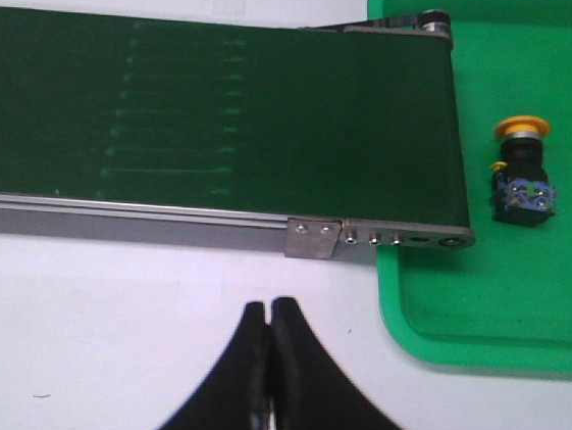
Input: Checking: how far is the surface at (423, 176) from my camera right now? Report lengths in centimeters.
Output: 32.1
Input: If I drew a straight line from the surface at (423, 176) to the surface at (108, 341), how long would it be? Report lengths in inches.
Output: 9.1
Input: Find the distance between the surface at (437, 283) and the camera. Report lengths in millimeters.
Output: 362
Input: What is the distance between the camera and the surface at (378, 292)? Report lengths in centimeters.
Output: 32.7
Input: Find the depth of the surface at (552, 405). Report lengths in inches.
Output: 13.1
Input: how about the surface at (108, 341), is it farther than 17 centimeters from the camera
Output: yes
